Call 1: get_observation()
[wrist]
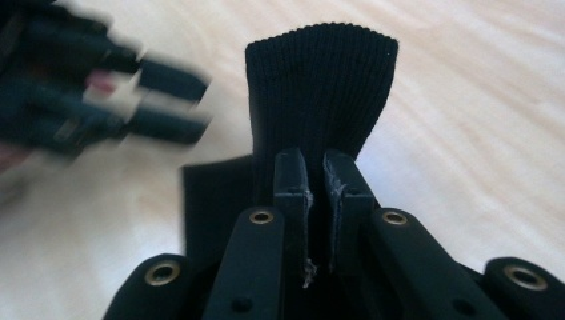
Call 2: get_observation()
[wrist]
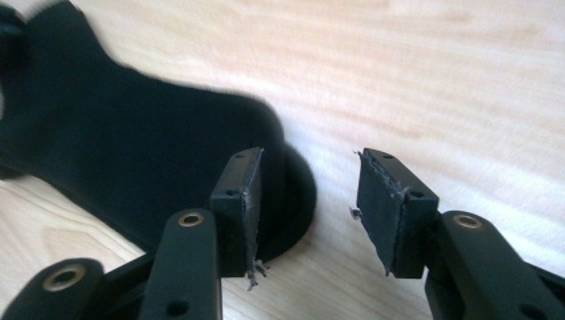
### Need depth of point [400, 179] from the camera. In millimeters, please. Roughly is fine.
77 millimeters from the camera.

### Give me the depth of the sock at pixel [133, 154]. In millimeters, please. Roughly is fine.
It's roughly 161 millimeters from the lens.

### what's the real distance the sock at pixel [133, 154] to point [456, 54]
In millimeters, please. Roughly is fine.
Approximately 193 millimeters.

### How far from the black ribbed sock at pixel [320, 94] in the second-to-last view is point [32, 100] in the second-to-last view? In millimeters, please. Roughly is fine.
It comes to 146 millimeters.

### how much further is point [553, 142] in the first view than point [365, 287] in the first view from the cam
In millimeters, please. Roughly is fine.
Approximately 131 millimeters.

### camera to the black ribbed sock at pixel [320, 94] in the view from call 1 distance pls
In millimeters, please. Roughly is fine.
Its depth is about 103 millimeters.

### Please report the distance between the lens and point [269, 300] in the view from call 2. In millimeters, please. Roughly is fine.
Roughly 119 millimeters.

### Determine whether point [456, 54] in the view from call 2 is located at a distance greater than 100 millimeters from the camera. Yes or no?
yes

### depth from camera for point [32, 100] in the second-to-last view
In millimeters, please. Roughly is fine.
It's roughly 146 millimeters from the lens.

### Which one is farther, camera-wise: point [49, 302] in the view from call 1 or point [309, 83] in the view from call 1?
Point [49, 302] in the view from call 1 is further away.

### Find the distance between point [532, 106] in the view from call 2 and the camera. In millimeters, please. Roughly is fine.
It's roughly 144 millimeters from the lens.

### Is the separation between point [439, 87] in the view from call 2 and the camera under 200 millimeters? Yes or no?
yes

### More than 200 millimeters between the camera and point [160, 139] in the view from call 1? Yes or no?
no

